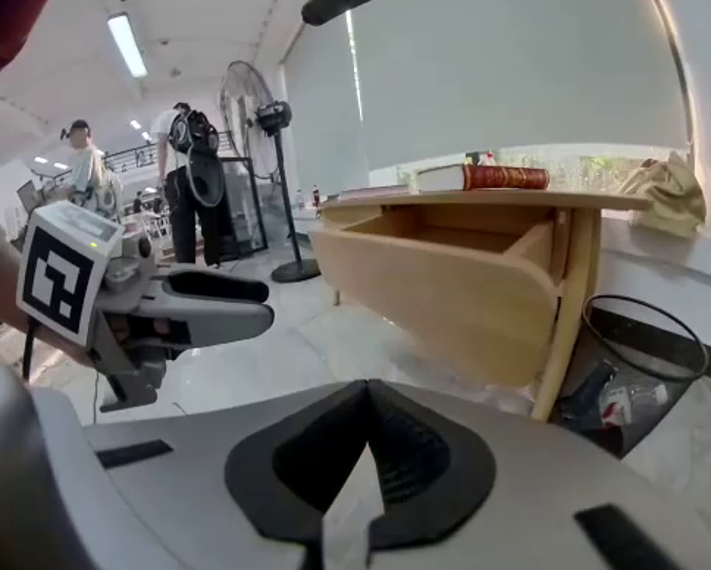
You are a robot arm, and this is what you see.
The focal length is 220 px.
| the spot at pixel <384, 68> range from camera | 109 centimetres |
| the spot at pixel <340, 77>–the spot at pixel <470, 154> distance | 143 centimetres |
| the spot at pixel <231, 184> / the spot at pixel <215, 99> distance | 244 centimetres |
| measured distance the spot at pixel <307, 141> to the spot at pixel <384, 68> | 146 centimetres |
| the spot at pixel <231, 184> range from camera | 206 centimetres |
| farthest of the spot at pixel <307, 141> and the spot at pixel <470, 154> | The spot at pixel <307, 141> |
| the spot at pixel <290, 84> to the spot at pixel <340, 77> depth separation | 81 centimetres |
